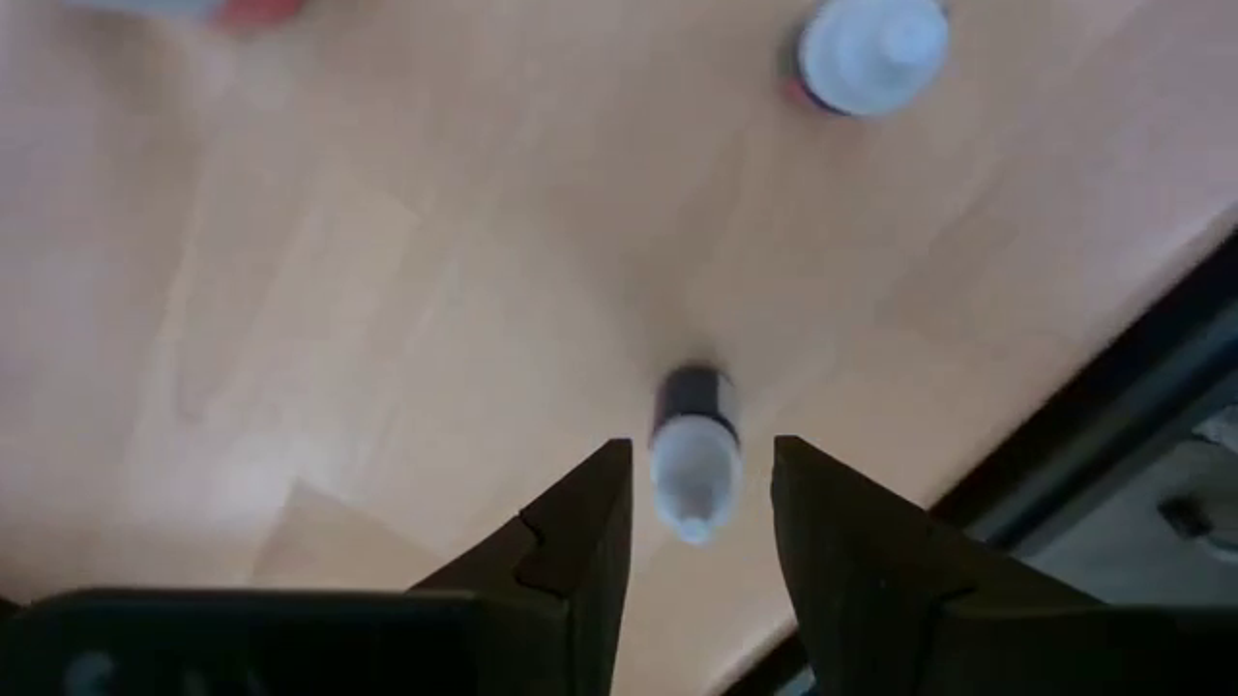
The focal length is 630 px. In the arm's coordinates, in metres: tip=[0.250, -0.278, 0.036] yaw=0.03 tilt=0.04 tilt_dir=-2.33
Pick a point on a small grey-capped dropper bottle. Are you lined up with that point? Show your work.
Small grey-capped dropper bottle: at (693, 445)
Spot straight below the gripper: (678, 422)
Offset right in the image ≈ 0.003 m
Offset up in the image ≈ -0.003 m
Image right, in the arm's axes = (cos(yaw), sin(yaw)) = (cos(0.03), sin(0.03)) = (1.000, 0.030)
Image up, in the arm's axes = (-sin(yaw), cos(yaw)) = (-0.030, 1.000)
Move = offset right × image right + offset up × image up = 0.003 × (1.000, 0.030) + (-0.003) × (-0.030, 1.000) = (0.003, -0.003) m
New position = tip + move = (0.250, -0.278) + (0.003, -0.003) = (0.253, -0.281) m
Length of the move = √(0.003² + (-0.003)²) = 0.004 m
Lined up (within 0.02 m)? 0.004 < 0.02, so yes
